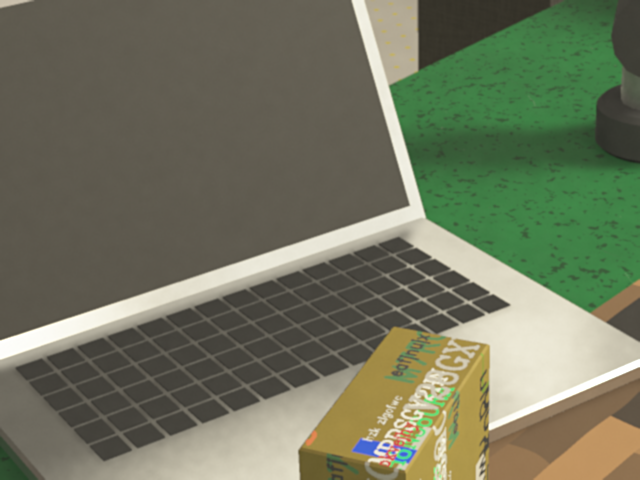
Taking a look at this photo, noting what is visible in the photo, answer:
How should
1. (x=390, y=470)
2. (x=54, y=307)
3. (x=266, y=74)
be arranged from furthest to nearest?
(x=266, y=74), (x=54, y=307), (x=390, y=470)

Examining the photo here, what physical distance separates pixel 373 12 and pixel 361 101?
2.604m

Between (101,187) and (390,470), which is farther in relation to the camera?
(101,187)

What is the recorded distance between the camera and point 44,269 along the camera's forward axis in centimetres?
88.1

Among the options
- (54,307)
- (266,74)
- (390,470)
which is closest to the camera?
(390,470)

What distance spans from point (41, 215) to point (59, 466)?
0.567 ft

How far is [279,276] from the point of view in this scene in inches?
37.03

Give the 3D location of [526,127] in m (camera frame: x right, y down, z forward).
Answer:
(0.157, -0.085, 1.168)

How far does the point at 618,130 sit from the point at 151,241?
0.370 meters

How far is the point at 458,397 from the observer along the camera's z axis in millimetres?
522

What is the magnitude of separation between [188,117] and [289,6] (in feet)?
0.336

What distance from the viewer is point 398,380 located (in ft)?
1.733

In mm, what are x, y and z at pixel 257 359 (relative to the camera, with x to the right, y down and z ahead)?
(-35, 66, 854)

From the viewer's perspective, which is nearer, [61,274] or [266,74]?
[61,274]

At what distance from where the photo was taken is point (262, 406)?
0.811 meters

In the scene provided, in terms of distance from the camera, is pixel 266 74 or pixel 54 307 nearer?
pixel 54 307

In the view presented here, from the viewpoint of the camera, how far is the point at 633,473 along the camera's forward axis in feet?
2.512

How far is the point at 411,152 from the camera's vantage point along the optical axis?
1.135 metres

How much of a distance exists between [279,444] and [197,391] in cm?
6.8

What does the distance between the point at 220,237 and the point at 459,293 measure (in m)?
0.149

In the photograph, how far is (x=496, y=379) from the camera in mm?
826

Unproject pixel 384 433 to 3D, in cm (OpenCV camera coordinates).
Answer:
(2.1, 6.3, 50.0)

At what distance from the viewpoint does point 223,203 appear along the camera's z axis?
3.078ft
